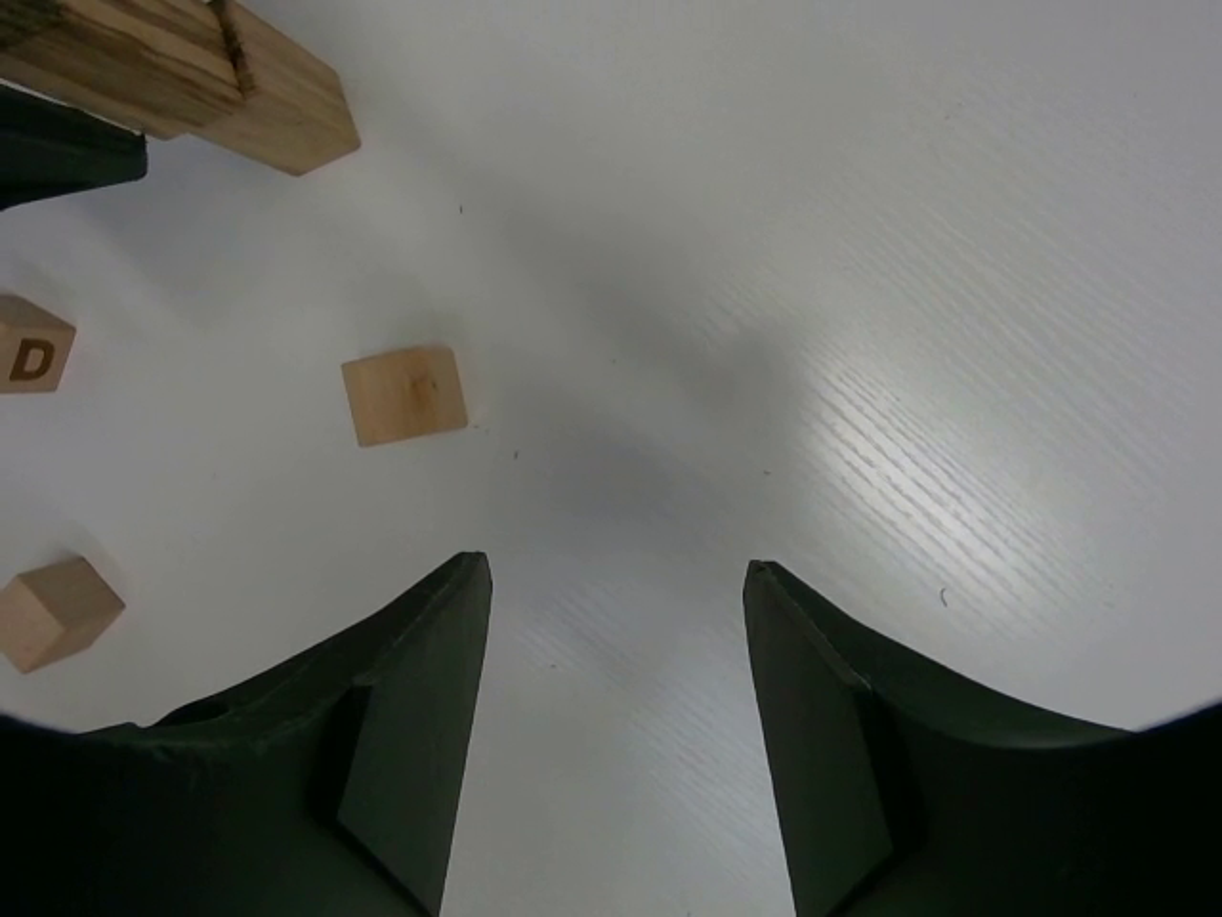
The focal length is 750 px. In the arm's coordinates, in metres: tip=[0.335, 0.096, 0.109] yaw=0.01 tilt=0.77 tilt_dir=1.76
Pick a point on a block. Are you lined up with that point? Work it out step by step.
Block: pixel (405, 392)
Going straight down, the gripper lands at: (671, 495)
Offset right in the image ≈ -0.087 m
Offset up in the image ≈ 0.037 m
Image right, in the arm's axes = (cos(yaw), sin(yaw)) = (cos(0.01), sin(0.01)) = (1.000, 0.010)
Image up, in the arm's axes = (-sin(yaw), cos(yaw)) = (-0.010, 1.000)
Move = offset right × image right + offset up × image up = -0.087 × (1.000, 0.010) + 0.037 × (-0.010, 1.000) = (-0.087, 0.036) m
Goal = tip + move = (0.335, 0.096) + (-0.087, 0.036) = (0.248, 0.132) m
Length of the move = √((-0.087)² + 0.036²) = 0.094 m
Lined up (within 0.02 m)? 0.094 ≥ 0.02, so no
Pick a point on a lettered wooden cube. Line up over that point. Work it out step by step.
Lettered wooden cube: pixel (35, 339)
Going straight down, the gripper lands at: (671, 495)
Offset right in the image ≈ -0.246 m
Offset up in the image ≈ 0.058 m
Image right, in the arm's axes = (cos(yaw), sin(yaw)) = (cos(0.01), sin(0.01)) = (1.000, 0.010)
Image up, in the arm's axes = (-sin(yaw), cos(yaw)) = (-0.010, 1.000)
Move = offset right × image right + offset up × image up = -0.246 × (1.000, 0.010) + 0.058 × (-0.010, 1.000) = (-0.247, 0.056) m
Goal = tip + move = (0.335, 0.096) + (-0.247, 0.056) = (0.088, 0.152) m
Length of the move = √((-0.247)² + 0.056²) = 0.253 m
Lined up to begin with (within 0.02 m)? 0.253 ≥ 0.02, so no
